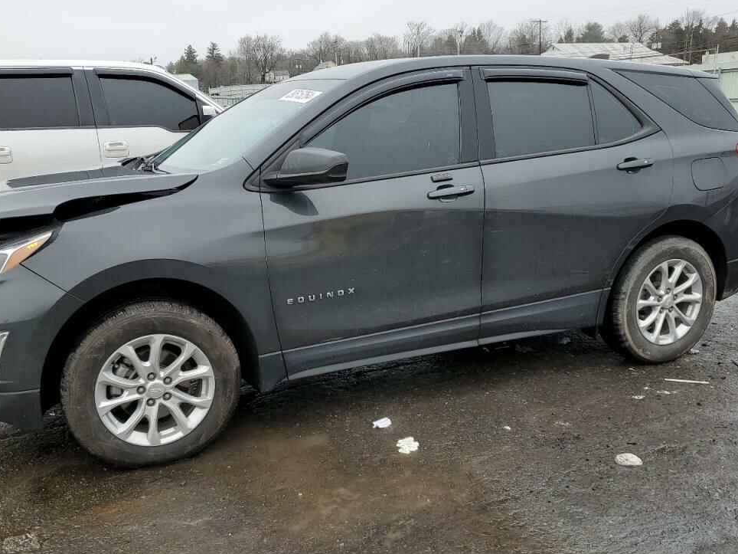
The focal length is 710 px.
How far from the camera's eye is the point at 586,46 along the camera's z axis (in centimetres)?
7291

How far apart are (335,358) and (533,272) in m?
1.32

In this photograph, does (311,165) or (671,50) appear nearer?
(311,165)

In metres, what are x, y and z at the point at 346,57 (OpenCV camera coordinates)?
(-0.83, -7.95, 26.06)

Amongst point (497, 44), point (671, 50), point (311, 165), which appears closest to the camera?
point (311, 165)

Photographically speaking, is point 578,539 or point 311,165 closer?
point 578,539

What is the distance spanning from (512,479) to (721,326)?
10.5 ft

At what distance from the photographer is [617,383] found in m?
4.50

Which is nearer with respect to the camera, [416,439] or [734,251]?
[416,439]

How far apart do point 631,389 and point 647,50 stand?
258 feet

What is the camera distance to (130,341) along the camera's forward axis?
3247 millimetres

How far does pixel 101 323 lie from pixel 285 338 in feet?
2.92

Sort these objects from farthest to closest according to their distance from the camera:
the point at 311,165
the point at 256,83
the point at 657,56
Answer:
the point at 657,56, the point at 256,83, the point at 311,165

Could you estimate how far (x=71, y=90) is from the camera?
681 cm

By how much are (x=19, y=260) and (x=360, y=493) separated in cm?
185

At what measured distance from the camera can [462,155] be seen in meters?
3.99

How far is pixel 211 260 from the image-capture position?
3.35 meters

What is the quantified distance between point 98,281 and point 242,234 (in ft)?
2.30

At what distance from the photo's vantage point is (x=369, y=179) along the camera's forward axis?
3732mm

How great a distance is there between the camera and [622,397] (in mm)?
4291

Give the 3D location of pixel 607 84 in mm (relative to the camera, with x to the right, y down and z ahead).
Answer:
(1485, -1195, 4507)

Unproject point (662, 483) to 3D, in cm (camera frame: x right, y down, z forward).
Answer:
(136, 96, 329)

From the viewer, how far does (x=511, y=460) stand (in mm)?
3517
